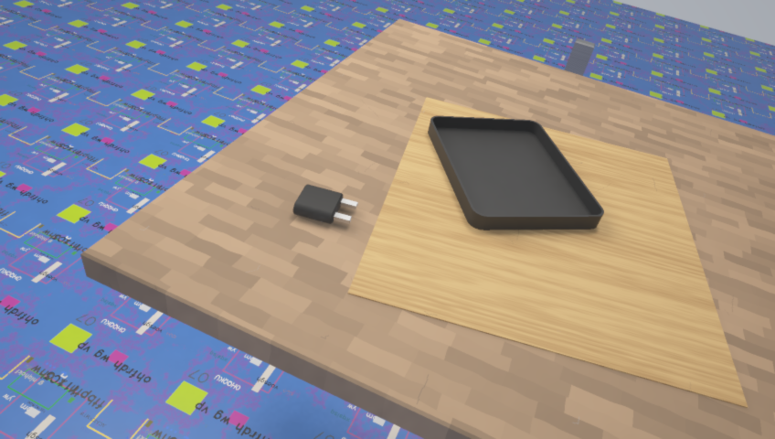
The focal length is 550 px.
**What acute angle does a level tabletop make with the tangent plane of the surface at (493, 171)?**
0 degrees.

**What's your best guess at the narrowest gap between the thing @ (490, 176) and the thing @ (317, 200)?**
4.1 inches.

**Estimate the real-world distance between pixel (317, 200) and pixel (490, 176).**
7.8 inches.

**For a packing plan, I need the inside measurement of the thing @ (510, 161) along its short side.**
5.3 inches.

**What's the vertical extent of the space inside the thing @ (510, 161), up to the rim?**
0.6 inches.

